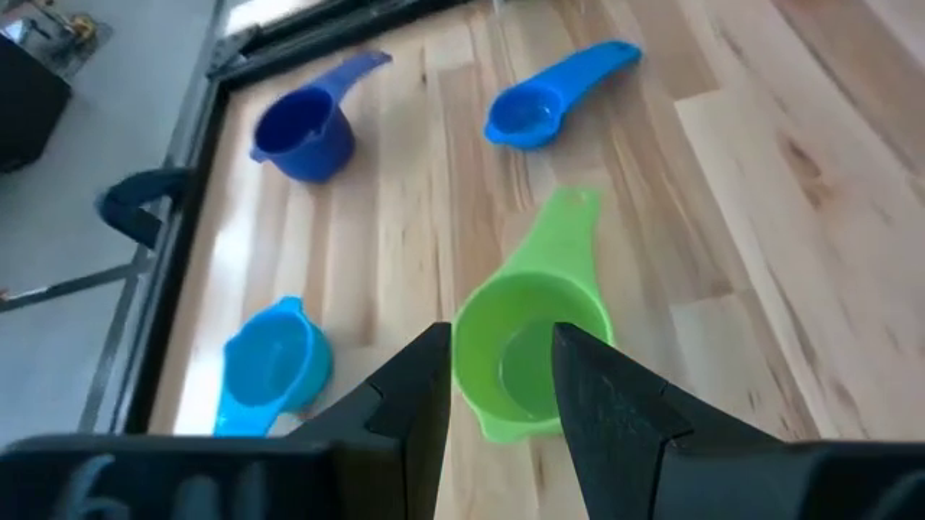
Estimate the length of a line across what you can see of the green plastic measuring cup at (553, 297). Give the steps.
Actual size ≈ 11.5 cm
Endpoints: (480, 421), (595, 227)
Size in pixels = √((595 − 480)² + (421 − 227)²) = 226 px
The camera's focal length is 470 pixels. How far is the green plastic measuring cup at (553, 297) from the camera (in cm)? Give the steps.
Depth = focal length × actual size ÷ size in pixels = 470 × 11.5 ÷ 226 = 23.9 cm
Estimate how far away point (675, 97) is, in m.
0.32
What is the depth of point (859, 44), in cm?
29.5
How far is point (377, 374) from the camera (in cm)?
7.7
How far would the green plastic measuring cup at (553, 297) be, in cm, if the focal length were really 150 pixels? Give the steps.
Depth = focal length × actual size ÷ size in pixels = 150 × 11.5 ÷ 226 = 7.6 cm
